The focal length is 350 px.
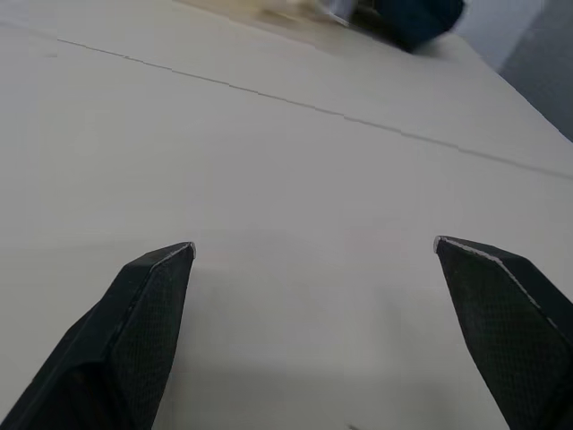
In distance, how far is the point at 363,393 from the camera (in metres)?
0.098

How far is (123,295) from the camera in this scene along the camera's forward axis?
0.219 ft

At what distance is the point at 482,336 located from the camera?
0.258ft

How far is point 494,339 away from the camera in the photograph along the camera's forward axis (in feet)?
0.241

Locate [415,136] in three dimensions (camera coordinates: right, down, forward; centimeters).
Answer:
(8.5, -5.3, 23.0)

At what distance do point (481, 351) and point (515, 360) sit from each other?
12 millimetres

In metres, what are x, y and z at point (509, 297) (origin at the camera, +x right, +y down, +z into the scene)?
(0.045, 0.016, 0.070)

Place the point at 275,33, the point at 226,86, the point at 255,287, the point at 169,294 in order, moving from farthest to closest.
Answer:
the point at 275,33 → the point at 226,86 → the point at 255,287 → the point at 169,294

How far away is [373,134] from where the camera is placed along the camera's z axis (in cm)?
21.7

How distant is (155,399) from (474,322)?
0.239 ft

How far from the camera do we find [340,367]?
0.103 metres

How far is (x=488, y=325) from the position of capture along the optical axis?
7.6 cm

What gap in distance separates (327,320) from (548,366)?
2.47 inches

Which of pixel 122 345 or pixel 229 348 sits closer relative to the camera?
pixel 122 345

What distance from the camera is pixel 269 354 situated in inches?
3.93

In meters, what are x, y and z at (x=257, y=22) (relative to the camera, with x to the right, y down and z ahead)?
(-0.028, -0.176, 0.315)

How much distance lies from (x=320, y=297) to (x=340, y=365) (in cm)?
2.3

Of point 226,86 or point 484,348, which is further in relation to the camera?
point 226,86

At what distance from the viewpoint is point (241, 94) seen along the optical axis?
20.9 cm

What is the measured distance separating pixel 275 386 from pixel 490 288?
0.059m

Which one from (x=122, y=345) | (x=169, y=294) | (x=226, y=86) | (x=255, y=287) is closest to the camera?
(x=122, y=345)

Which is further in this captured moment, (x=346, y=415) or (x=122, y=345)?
(x=346, y=415)

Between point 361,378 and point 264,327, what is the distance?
32 millimetres
